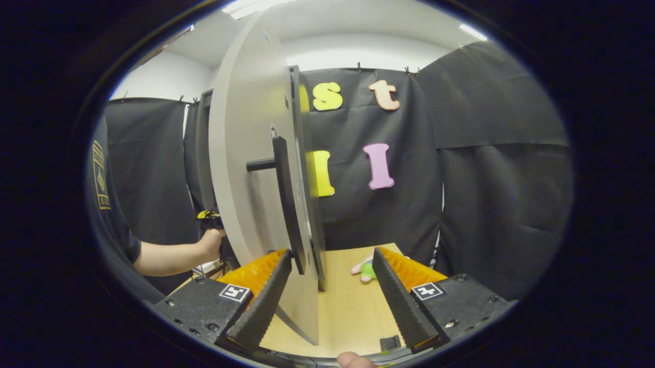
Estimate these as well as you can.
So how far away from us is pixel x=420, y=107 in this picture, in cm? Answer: About 88.9 cm.
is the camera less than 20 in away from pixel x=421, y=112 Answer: No.
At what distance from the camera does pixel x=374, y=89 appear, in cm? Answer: About 88.8 cm.
